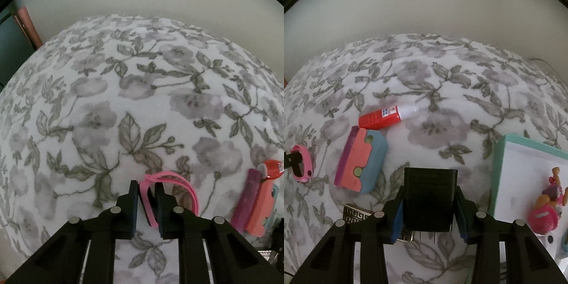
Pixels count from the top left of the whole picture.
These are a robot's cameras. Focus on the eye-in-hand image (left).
Am I right that the pink wristband at 175,188 is closer to the camera than the floral cloth at 123,98, or not? yes
Which of point 201,152 and point 129,78 is the camera farther from? point 129,78
When you look at this photo, can you tell me which of the two, point 106,167 or point 242,73, is positioned farther away from the camera that took it? point 242,73
